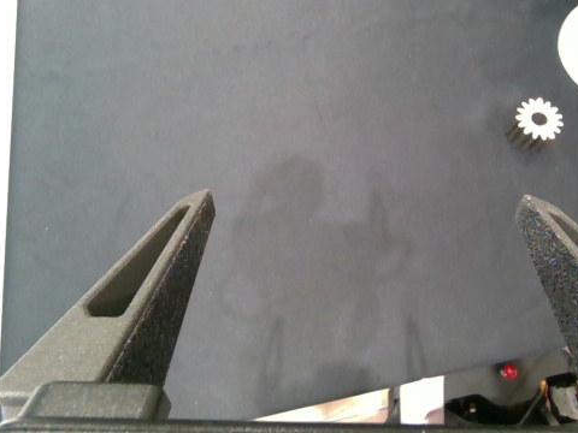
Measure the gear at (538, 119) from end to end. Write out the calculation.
Physical size ≈ 4.7 cm
Opposite edges: (524, 148), (548, 101)
Apparent size = √((548 − 524)² + (148 − 101)²) = 53 px
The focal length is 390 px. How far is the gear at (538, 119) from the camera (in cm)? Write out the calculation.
Depth = focal length × physical size / apparent size = 390 × 4.7 / 53 = 34.6 cm
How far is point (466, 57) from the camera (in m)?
0.405
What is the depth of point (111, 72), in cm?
39.5
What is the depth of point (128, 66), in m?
0.398
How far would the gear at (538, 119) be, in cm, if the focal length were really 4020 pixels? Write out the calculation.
Depth = focal length × physical size / apparent size = 4020 × 4.7 / 53 = 356.5 cm
